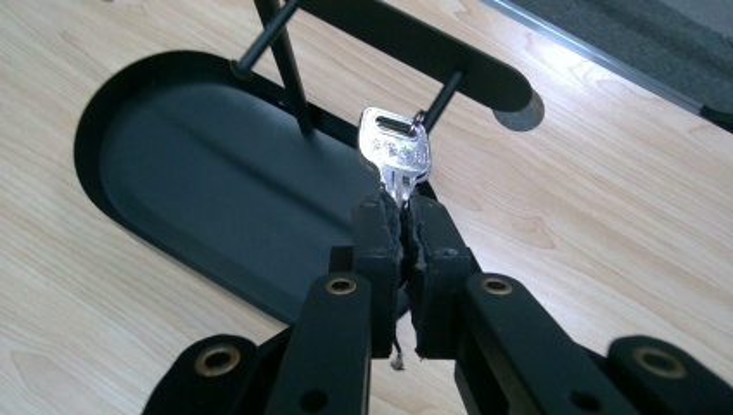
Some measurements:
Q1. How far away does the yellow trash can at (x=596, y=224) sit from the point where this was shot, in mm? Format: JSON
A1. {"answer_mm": null}

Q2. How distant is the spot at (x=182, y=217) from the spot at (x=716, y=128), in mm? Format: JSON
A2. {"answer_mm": 477}

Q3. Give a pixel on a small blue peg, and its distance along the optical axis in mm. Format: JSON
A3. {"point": null, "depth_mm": null}

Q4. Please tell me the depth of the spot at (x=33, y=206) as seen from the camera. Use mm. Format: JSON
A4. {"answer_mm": 297}

